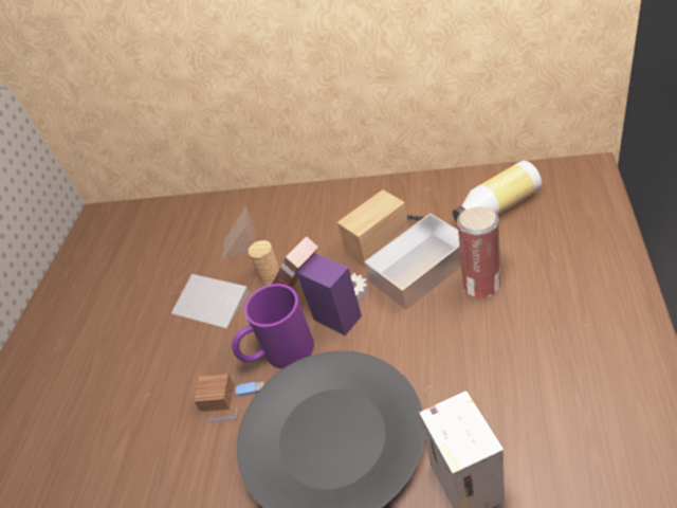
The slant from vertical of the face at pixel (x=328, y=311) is 0 deg.
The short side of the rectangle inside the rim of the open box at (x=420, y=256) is 80 millimeters.
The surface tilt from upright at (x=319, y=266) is 90 deg.
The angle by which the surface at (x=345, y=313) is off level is 90 deg.
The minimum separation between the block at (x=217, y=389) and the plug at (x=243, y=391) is 6 millimeters.
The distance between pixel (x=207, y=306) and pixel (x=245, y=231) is 137 millimeters.
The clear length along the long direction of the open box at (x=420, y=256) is 132 millimeters.
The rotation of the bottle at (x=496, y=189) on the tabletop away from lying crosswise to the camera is 31 deg.
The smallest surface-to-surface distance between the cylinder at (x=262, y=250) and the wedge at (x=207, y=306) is 26 millimeters.
